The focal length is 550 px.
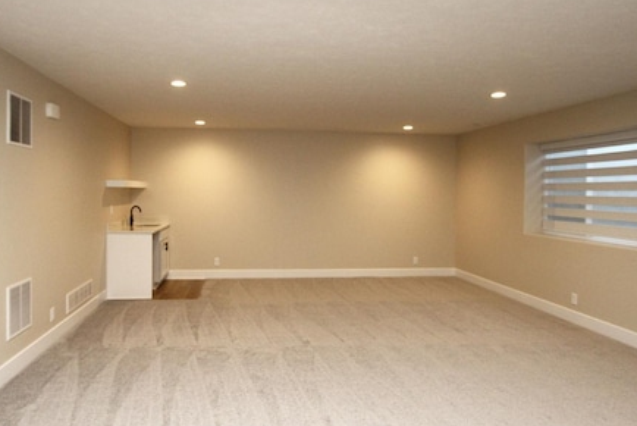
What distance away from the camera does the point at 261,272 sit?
8.74 meters

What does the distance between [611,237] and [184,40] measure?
4.68m

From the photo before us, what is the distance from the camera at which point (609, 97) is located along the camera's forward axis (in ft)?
18.4

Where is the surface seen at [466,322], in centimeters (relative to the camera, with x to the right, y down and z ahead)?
(157, 117, 595)

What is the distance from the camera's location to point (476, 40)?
12.3ft

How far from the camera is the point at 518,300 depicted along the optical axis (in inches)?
281

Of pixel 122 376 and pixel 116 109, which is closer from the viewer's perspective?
pixel 122 376

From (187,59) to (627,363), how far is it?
4.26m

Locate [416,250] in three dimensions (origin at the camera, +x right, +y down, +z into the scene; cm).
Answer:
(160, 63, 922)

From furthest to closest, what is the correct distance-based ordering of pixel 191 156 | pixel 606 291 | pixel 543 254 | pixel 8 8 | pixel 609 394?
1. pixel 191 156
2. pixel 543 254
3. pixel 606 291
4. pixel 609 394
5. pixel 8 8

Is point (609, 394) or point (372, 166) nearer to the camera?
point (609, 394)

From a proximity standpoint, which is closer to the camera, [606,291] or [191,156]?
[606,291]

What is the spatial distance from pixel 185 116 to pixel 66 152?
2122mm

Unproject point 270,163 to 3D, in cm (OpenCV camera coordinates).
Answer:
(-76, -77, 873)

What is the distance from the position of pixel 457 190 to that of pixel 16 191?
6.92 meters

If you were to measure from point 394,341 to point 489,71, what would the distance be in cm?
248

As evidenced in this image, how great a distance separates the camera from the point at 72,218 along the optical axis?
5.38 meters

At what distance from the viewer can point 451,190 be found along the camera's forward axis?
9298 millimetres

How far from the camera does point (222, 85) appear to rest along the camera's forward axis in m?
5.17

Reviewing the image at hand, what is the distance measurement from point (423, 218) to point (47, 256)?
20.1 feet

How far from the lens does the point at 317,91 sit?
17.9ft

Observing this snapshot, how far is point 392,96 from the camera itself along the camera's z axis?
5708 mm

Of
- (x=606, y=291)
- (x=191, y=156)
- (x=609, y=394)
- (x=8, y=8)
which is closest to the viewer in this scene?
(x=8, y=8)
